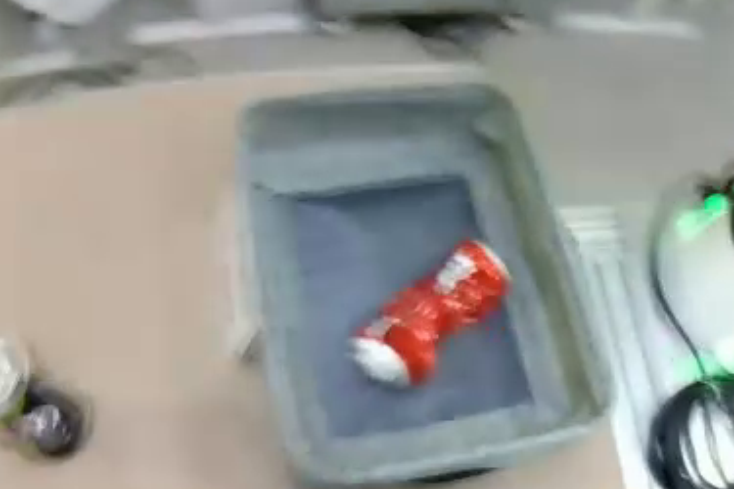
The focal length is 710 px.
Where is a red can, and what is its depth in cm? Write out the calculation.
Position in the image: (429, 310)
Edges: (372, 377), (494, 255)
Size in the image = √((494 - 372)² + (377 - 255)²) = 173 px
Physical size ≈ 12.6 cm
Depth = focal length × physical size / size in the image = 710 × 12.6 / 173 = 51.7 cm
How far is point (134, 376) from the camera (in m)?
0.50
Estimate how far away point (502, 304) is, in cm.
57.9
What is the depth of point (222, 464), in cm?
49.4
